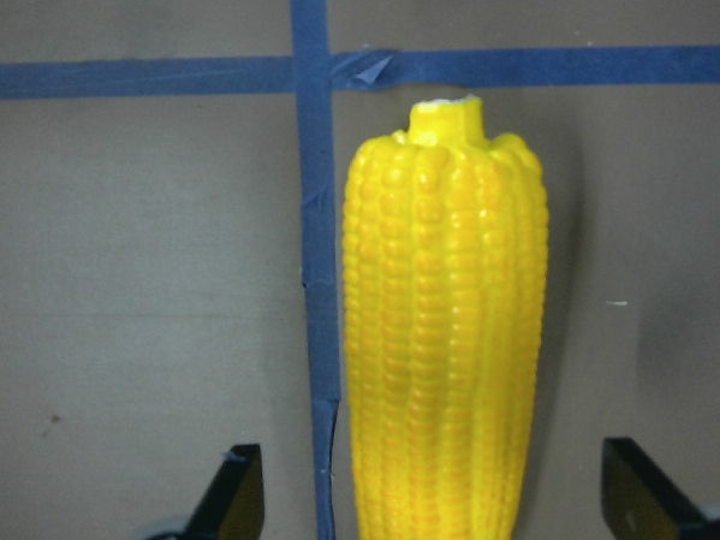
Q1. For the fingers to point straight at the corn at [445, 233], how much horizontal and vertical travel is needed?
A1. right 1 millimetre / up 66 millimetres

